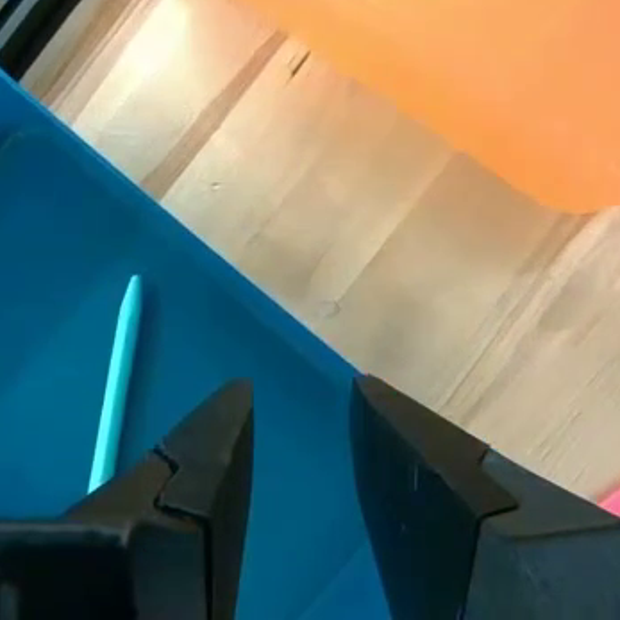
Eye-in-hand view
If you push the light blue stick at pixel (108, 435) toward the centre of the photo, on which side of it are you, left or right? left
Sharing only one half of the picture, right or left, which half would mostly leave out the light blue stick at pixel (108, 435)? right
